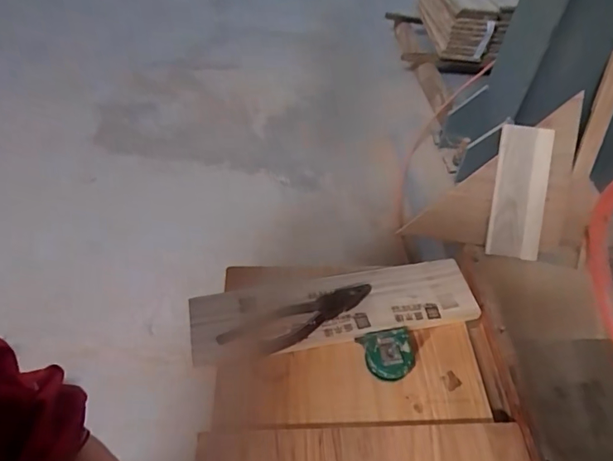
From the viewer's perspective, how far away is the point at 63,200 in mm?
1581

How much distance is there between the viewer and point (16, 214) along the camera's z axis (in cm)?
151.9

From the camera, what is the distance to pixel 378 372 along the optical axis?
1.765ft

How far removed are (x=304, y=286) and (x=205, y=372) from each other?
2.761 ft

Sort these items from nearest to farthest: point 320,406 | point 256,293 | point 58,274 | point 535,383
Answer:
point 320,406 → point 256,293 → point 535,383 → point 58,274

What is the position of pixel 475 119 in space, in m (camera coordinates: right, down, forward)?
(0.515, -0.336, 1.409)

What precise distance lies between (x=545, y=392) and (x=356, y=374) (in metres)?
0.310

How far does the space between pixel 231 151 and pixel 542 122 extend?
40.21 inches

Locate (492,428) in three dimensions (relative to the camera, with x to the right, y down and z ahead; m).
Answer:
(0.203, 0.216, 0.507)

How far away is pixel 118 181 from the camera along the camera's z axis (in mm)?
1649

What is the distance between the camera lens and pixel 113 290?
1480 mm

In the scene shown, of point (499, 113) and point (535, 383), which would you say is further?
point (499, 113)

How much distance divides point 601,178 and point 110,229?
1.589 metres

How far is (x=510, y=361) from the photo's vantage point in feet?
1.801

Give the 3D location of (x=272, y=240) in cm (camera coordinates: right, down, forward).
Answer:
(-12.1, 3.7, 163.7)

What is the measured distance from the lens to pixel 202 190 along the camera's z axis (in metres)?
1.684

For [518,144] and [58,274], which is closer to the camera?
[518,144]

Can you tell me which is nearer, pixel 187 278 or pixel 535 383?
pixel 535 383

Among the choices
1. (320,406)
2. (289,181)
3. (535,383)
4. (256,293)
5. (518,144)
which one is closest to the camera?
(320,406)

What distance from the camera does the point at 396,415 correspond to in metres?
0.522

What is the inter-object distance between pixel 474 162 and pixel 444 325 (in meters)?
0.892

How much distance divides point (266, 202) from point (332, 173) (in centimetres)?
26.1

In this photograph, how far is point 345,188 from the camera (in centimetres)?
165.8
